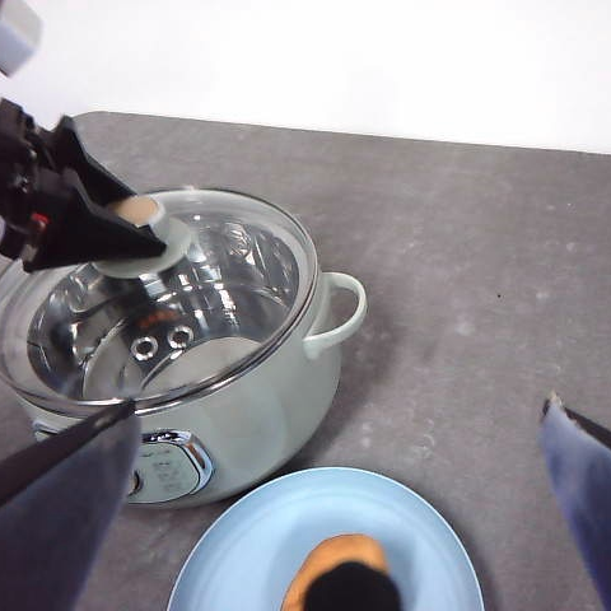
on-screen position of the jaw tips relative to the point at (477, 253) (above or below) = below
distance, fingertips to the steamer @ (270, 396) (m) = 0.26
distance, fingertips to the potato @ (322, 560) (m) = 0.25
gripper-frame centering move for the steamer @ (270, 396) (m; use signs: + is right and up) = -0.05, -0.13
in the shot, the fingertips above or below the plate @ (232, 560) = above
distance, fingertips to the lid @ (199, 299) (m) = 0.42
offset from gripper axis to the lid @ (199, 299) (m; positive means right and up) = -0.13, -0.12
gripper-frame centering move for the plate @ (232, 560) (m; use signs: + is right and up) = -0.08, -0.24
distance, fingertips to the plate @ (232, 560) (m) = 0.32
